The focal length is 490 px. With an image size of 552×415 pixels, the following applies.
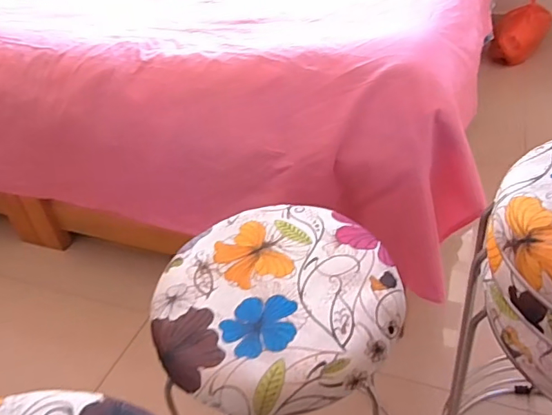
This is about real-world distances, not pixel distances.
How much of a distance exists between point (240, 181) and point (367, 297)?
0.401 m

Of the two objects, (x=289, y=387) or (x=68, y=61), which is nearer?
(x=289, y=387)

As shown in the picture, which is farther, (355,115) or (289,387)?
(355,115)

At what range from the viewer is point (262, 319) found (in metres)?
0.513

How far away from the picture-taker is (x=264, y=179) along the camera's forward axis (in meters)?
0.841

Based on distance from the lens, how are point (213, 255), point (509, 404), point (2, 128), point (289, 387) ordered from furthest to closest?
1. point (2, 128)
2. point (509, 404)
3. point (213, 255)
4. point (289, 387)

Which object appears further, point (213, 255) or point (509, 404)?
point (509, 404)

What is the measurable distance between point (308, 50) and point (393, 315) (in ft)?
1.599

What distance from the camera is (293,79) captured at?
792 mm

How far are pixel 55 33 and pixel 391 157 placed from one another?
763mm

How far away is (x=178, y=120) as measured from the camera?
878 millimetres

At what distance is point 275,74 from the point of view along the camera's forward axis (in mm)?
805

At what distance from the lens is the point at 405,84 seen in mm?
729

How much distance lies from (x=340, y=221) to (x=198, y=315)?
0.689 ft

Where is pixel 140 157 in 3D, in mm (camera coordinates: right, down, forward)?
(-258, -98, 951)

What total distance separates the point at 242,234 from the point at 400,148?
28.6 centimetres

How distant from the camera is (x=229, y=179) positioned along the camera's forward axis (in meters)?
0.871

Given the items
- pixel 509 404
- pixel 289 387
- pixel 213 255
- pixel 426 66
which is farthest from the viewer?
pixel 509 404

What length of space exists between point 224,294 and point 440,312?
1.810ft

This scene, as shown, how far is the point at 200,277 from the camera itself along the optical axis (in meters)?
0.571

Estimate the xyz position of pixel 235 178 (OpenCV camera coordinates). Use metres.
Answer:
(-0.070, -0.052, 0.865)

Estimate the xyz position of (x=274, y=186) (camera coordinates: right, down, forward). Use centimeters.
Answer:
(-0.1, -3.6, 83.6)

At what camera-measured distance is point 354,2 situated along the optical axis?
3.408ft
